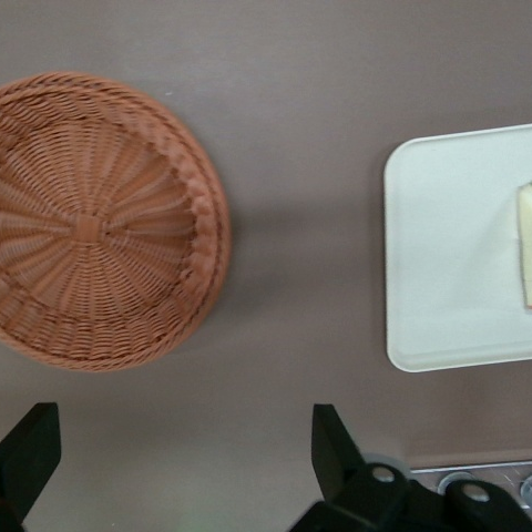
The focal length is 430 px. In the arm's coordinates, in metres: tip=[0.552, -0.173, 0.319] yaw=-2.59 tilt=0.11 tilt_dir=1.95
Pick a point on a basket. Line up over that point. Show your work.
Basket: pixel (79, 211)
Going straight down, the gripper lands at: (212, 253)
Offset right in the image ≈ -0.139 m
Offset up in the image ≈ 0.035 m
Image right, in the arm's axes = (cos(yaw), sin(yaw)) = (cos(-2.59), sin(-2.59)) = (-0.852, -0.524)
Image up, in the arm's axes = (-sin(yaw), cos(yaw)) = (0.524, -0.852)
Move = offset right × image right + offset up × image up = -0.139 × (-0.852, -0.524) + 0.035 × (0.524, -0.852) = (0.137, 0.043) m
New position = tip + move = (0.552, -0.173) + (0.137, 0.043) = (0.689, -0.130) m
Length of the move = √(0.137² + 0.043²) = 0.144 m
Lined up before moving (within 0.02 m)? 0.144 ≥ 0.02, so no
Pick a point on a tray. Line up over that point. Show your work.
Tray: pixel (456, 310)
Going straight down, the gripper lands at: (212, 253)
Offset right in the image ≈ 0.277 m
Offset up in the image ≈ -0.085 m
Image right, in the arm's axes = (cos(yaw), sin(yaw)) = (cos(-2.59), sin(-2.59)) = (-0.852, -0.524)
Image up, in the arm's axes = (-sin(yaw), cos(yaw)) = (0.524, -0.852)
Move = offset right × image right + offset up × image up = 0.277 × (-0.852, -0.524) + (-0.085) × (0.524, -0.852) = (-0.281, -0.073) m
New position = tip + move = (0.552, -0.173) + (-0.281, -0.073) = (0.271, -0.246) m
Length of the move = √((-0.281)² + (-0.073)²) = 0.290 m
Lined up before moving (within 0.02 m)? 0.290 ≥ 0.02, so no
